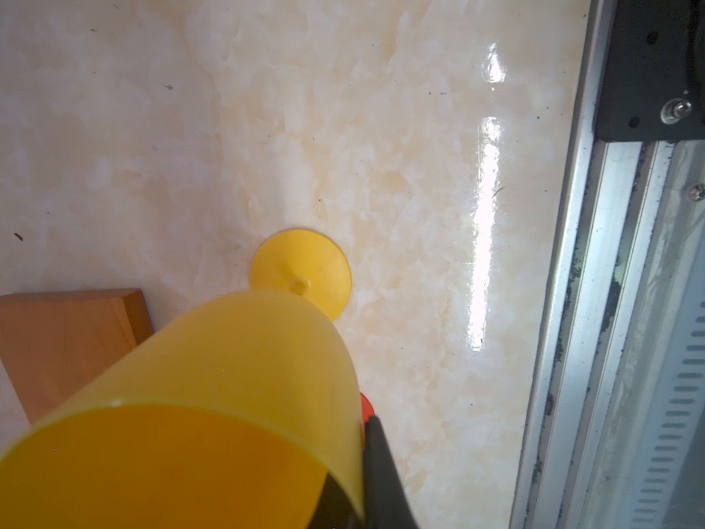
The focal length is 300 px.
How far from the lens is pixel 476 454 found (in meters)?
0.258

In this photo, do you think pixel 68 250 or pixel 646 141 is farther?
pixel 68 250

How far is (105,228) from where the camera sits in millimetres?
228

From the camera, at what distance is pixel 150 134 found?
206mm

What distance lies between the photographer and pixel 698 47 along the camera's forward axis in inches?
6.20

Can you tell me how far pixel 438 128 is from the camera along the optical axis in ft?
0.618

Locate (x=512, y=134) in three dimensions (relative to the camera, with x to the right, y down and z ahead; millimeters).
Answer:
(102, -78, 186)

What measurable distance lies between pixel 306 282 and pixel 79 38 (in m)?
0.205

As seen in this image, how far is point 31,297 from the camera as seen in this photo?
0.238m

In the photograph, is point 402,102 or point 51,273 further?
point 51,273

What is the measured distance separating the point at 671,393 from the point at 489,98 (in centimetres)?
25.5

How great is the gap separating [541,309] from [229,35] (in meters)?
0.274

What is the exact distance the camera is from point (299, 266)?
21.8cm

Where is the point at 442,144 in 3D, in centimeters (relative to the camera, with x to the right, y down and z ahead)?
(5.9, -7.3, 19.1)

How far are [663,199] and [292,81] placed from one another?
250 millimetres

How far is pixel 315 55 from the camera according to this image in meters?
0.184

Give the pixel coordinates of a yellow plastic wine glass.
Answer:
(231, 366)

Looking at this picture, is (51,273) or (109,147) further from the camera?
(51,273)
